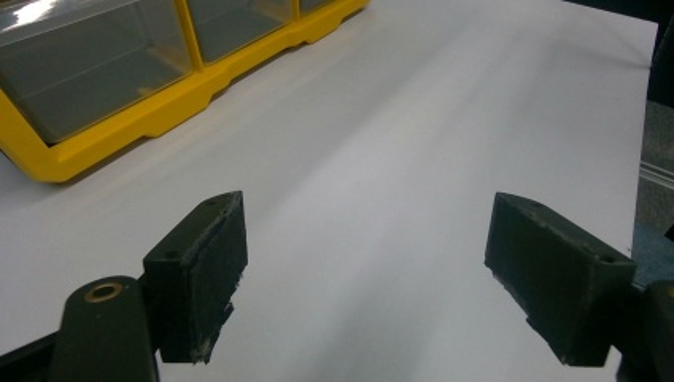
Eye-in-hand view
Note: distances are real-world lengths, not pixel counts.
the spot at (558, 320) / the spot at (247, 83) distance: 12.2in
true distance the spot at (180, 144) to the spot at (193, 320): 8.8in
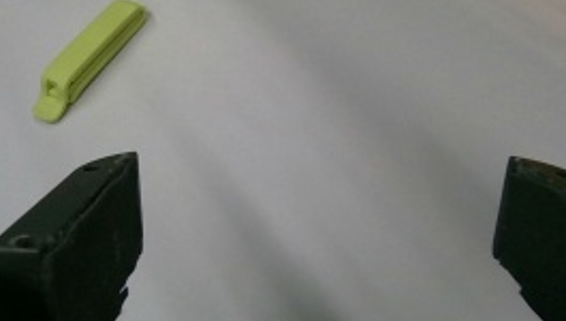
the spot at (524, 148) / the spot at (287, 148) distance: 3.3in
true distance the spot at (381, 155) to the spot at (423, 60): 1.9in
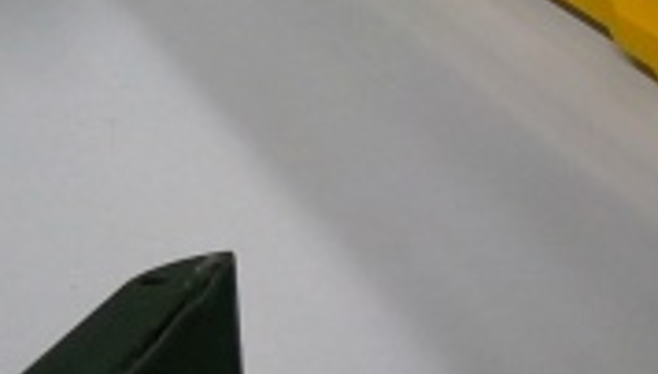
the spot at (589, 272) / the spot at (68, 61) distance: 9.2in
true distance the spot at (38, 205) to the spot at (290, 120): 3.6in
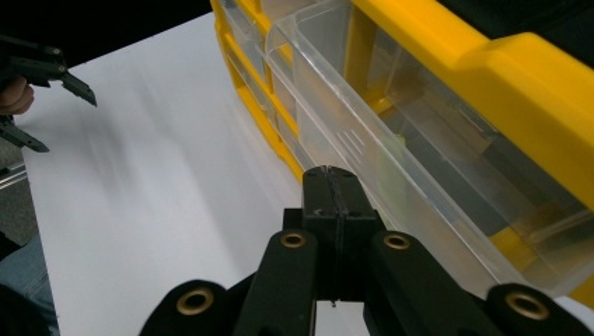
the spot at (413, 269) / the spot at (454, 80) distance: 2.4in
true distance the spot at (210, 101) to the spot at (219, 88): 1.1in
